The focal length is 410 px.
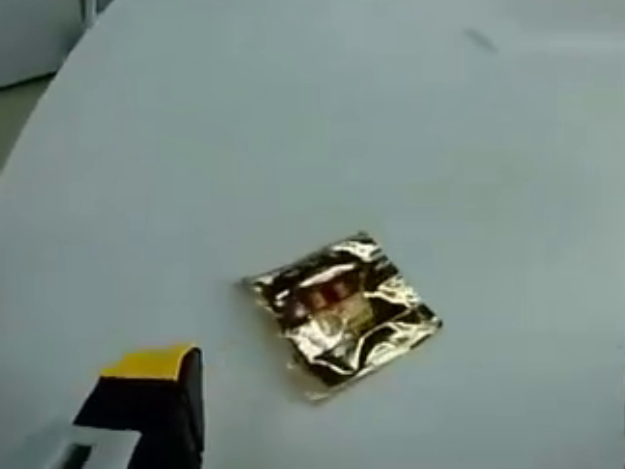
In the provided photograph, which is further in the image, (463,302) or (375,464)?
(463,302)

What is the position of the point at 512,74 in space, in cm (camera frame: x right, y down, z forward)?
(16.6, -13.3, 29.5)

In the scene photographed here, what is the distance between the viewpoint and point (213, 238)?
7.92 inches

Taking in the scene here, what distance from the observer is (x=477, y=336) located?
0.16 metres

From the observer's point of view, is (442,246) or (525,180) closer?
(442,246)

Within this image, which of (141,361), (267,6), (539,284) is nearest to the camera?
(141,361)

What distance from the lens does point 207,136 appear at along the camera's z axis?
0.26 m

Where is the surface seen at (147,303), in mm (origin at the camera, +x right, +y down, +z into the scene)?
(-77, 34, 178)

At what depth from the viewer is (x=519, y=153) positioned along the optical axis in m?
0.23

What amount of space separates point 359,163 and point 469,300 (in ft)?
0.34

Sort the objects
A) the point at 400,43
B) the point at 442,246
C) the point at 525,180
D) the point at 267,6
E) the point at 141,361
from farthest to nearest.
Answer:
the point at 267,6, the point at 400,43, the point at 525,180, the point at 442,246, the point at 141,361

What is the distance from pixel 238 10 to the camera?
0.42m

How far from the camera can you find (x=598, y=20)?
1.335 ft

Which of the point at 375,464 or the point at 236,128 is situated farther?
the point at 236,128

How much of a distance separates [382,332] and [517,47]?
1.080 feet

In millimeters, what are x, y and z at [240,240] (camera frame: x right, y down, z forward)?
(-36, 4, 200)

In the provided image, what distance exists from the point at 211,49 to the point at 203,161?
168mm

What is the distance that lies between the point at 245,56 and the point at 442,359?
29.1 cm

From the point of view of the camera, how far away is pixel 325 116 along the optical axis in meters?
0.26

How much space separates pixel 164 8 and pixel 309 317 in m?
0.46

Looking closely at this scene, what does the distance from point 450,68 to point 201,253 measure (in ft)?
0.81

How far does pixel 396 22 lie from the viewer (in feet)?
1.24

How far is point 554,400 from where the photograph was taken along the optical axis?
0.430 feet
